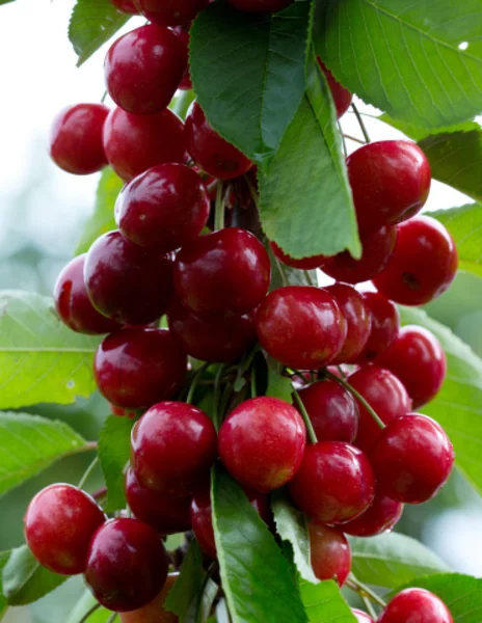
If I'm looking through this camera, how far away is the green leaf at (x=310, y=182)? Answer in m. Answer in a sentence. The distance from the camera to the green leaf at (x=310, y=182) is 0.261 m.
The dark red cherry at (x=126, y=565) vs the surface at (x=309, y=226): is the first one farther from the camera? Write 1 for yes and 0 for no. 1
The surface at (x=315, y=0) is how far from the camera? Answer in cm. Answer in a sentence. In this image, the depth of the surface at (x=315, y=0) is roughly 28.9 cm.
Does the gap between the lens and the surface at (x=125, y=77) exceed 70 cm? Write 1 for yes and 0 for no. 0
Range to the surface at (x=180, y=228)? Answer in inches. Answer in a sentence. The distance from the camera to the surface at (x=180, y=228) is 11.6 in.
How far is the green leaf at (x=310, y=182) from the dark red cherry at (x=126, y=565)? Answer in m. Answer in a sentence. The segment joining the green leaf at (x=310, y=182) and the dark red cherry at (x=126, y=565) has a length of 0.114 m.
